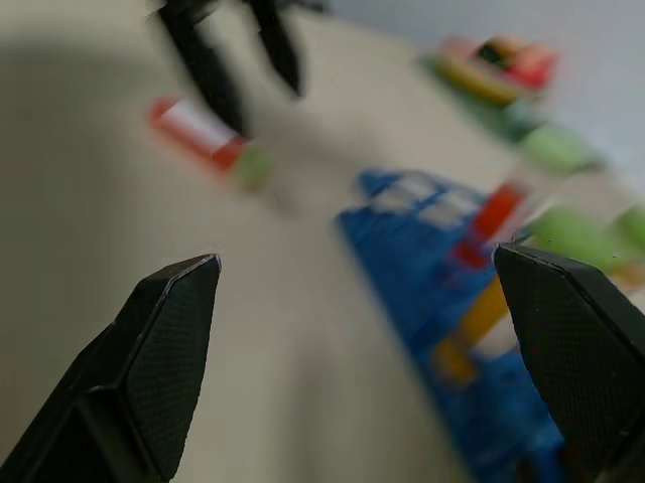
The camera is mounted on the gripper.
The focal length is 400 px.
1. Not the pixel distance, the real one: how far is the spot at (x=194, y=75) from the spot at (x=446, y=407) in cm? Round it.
21 cm
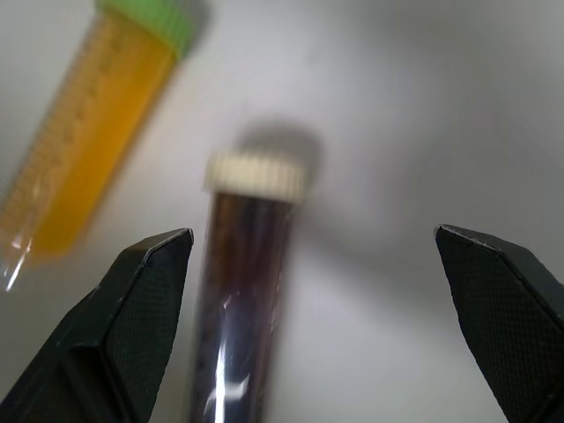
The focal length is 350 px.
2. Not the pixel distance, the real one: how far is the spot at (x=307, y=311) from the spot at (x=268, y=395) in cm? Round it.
4 cm
